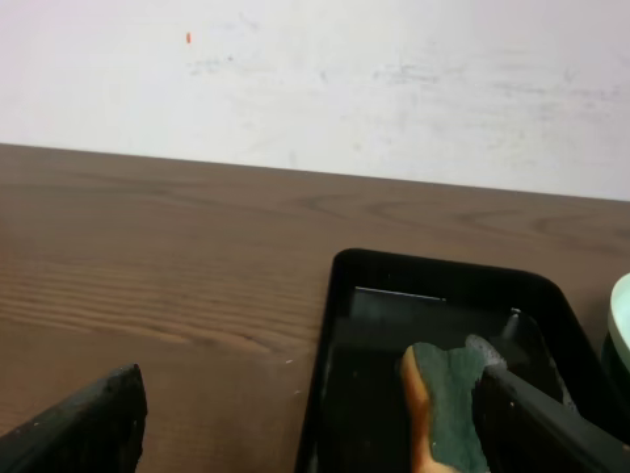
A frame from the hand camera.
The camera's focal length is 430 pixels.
The spot at pixel <567, 22> is at a depth of 489 millimetres.
Looking through the camera, the spot at pixel <612, 224> is about 537 millimetres away.
Seen from the camera, the spot at pixel <467, 91> lies at a depth of 534 millimetres.
By my estimate, the spot at pixel <16, 175> is 539 millimetres from the camera.
The depth of the spot at pixel <528, 229> is 510 millimetres.
The distance from the camera to the spot at pixel <211, 181> comes out to 559 millimetres.
The picture puts the spot at pixel <411, 153> at a depth of 581 millimetres.
The spot at pixel <411, 153> and the spot at pixel <528, 229> sit about 177 millimetres from each other.
